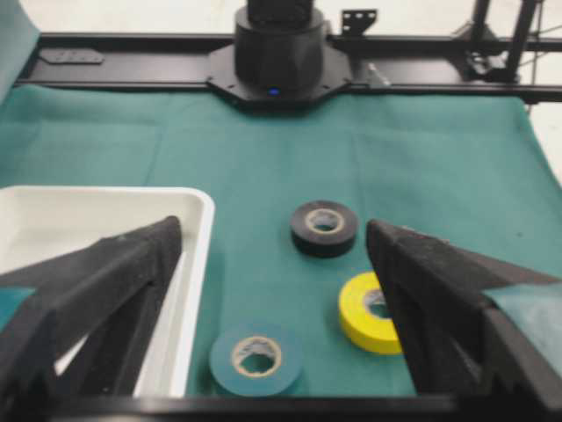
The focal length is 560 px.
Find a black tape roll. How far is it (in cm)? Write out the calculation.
Location: (322, 224)
Endpoints: (291, 229), (356, 229)
Apparent span = 356 - 291 = 65 px
True span ≈ 6.3 cm
Distance = focal length × true span / apparent span = 560 × 6.3 / 65 = 54.3 cm
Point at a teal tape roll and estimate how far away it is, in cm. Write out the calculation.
Location: (264, 340)
Endpoints: (210, 359), (301, 359)
Apparent span = 301 - 210 = 91 px
True span ≈ 7.1 cm
Distance = focal length × true span / apparent span = 560 × 7.1 / 91 = 43.7 cm
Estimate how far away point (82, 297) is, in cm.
9.8
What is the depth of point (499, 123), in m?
0.736
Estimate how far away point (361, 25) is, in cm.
89.8
